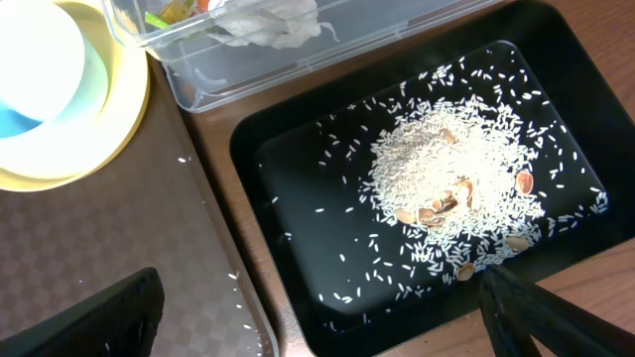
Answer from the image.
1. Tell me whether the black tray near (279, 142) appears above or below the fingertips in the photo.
Above
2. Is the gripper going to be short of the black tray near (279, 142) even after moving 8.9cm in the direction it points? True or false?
True
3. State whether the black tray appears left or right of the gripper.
Left
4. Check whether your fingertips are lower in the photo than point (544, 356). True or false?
False
